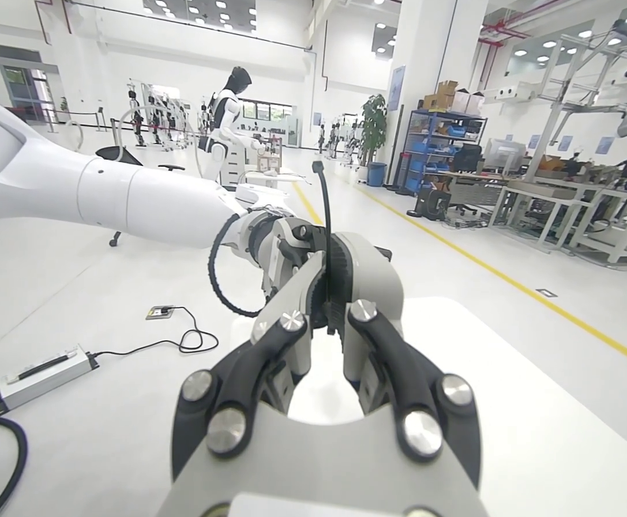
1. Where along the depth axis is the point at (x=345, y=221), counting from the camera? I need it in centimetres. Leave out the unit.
342
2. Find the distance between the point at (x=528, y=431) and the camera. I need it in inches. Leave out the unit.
15
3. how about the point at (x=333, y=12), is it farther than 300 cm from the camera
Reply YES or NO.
YES
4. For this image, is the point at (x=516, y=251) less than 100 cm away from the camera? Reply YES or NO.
NO
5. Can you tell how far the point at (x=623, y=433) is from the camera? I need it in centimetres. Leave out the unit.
111
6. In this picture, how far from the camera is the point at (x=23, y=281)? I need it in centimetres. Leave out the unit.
173
